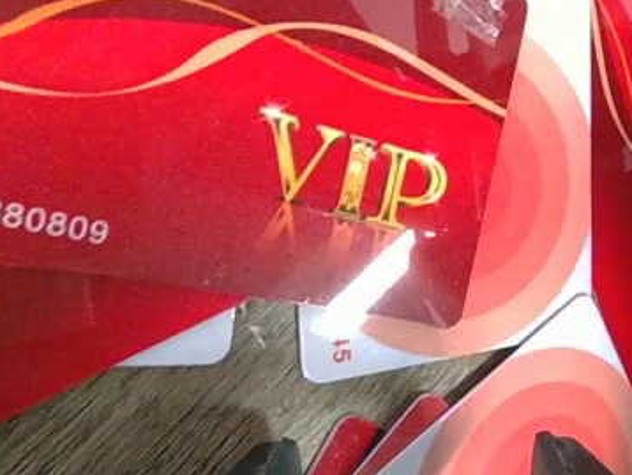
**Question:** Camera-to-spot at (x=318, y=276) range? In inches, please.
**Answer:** I'd estimate 3.8 in.

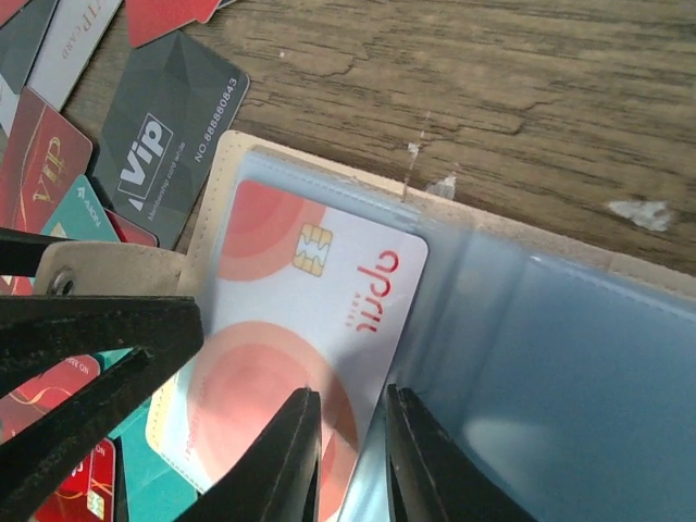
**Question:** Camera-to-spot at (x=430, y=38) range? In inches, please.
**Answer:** I'd estimate 3.8 in.

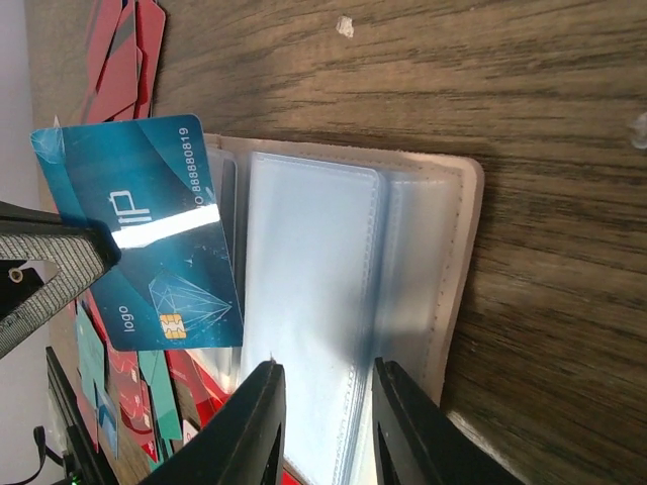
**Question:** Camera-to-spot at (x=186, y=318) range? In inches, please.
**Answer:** I'd estimate 5.7 in.

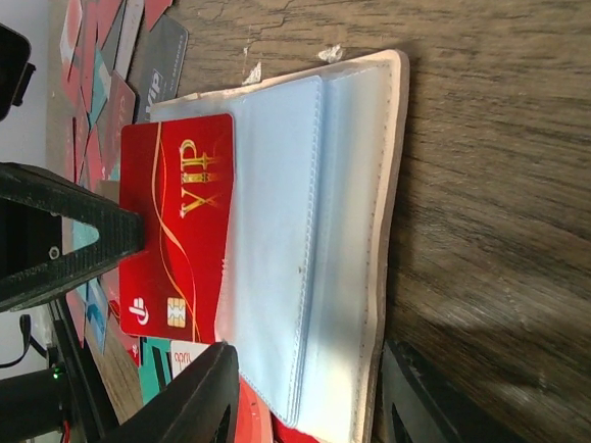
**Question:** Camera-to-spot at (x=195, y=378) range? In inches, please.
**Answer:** I'd estimate 2.9 in.

